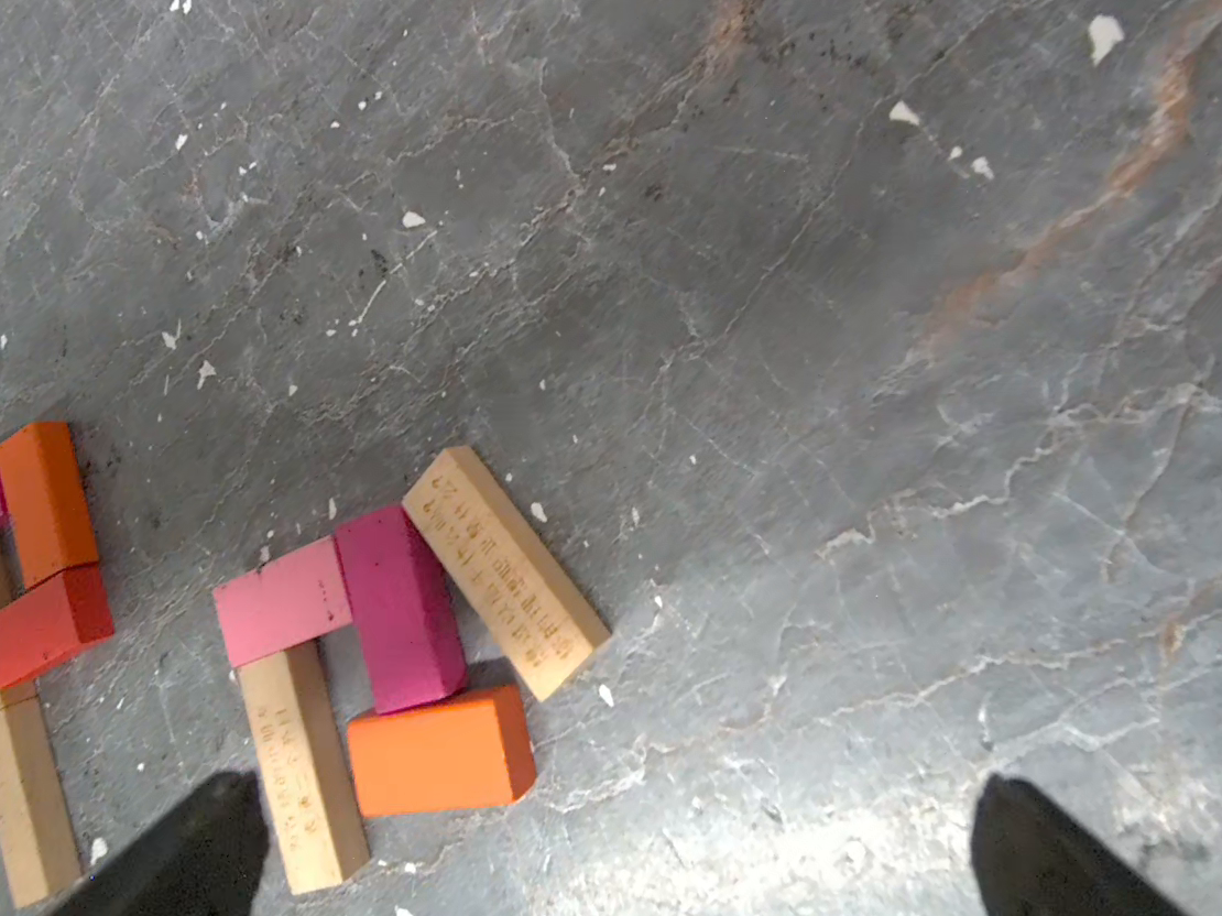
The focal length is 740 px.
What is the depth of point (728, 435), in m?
0.217
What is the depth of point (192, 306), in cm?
29.9
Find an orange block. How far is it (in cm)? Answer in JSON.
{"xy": [445, 756], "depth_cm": 23.3}
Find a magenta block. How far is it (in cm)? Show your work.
Pixel: (386, 559)
Edges: (353, 619), (448, 596)
Span in pixels = √((448 − 353)² + (619 − 596)²) = 98 px
Real span ≈ 3.3 cm
Depth = focal length × real span ÷ span in pixels = 740 × 3.3 ÷ 98 = 24.9 cm
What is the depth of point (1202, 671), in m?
0.174
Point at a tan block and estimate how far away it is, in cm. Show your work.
Pixel: (548, 628)
Edges: (429, 468), (577, 670)
Span in pixels = √((577 − 429)² + (670 − 468)²) = 250 px
Real span ≈ 7.5 cm
Depth = focal length × real span ÷ span in pixels = 740 × 7.5 ÷ 250 = 22.2 cm
